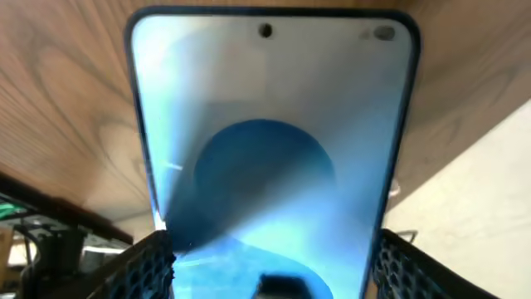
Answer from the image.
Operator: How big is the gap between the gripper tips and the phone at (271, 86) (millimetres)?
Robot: 56mm
